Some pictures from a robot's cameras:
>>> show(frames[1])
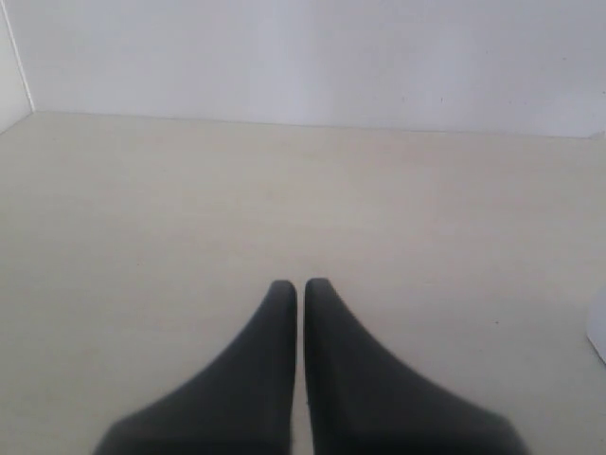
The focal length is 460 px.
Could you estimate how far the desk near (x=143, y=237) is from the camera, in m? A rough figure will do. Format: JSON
{"result_m": 0.37}
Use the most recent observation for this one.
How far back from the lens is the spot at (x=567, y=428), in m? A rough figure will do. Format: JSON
{"result_m": 0.24}
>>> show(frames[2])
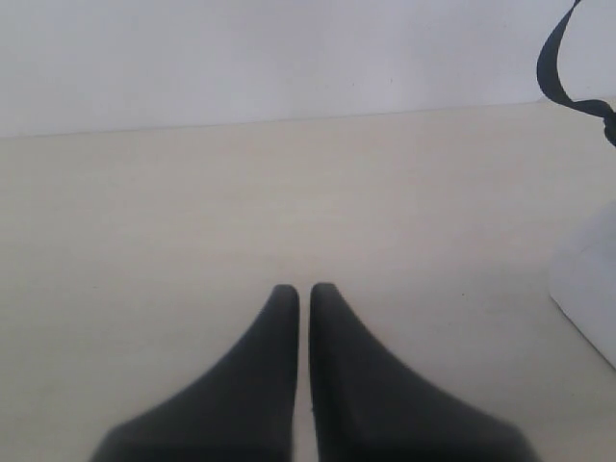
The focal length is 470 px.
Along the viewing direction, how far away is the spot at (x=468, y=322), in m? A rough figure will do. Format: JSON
{"result_m": 0.29}
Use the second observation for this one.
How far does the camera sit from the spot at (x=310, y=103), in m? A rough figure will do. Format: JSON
{"result_m": 0.57}
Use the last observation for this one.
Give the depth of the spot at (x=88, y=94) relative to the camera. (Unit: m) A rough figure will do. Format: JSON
{"result_m": 0.54}
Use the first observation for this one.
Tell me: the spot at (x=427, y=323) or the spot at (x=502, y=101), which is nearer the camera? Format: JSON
{"result": "spot at (x=427, y=323)"}
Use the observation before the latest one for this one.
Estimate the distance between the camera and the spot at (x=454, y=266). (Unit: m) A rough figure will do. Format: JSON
{"result_m": 0.35}
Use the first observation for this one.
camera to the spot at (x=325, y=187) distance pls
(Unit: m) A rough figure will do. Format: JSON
{"result_m": 0.45}
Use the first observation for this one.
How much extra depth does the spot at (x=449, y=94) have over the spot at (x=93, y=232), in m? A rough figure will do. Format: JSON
{"result_m": 0.18}
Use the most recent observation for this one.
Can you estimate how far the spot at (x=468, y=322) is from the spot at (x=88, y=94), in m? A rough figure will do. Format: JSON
{"result_m": 0.47}
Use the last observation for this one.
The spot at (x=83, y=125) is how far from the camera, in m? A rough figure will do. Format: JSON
{"result_m": 0.56}
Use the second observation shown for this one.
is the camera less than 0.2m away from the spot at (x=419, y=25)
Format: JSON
{"result": false}
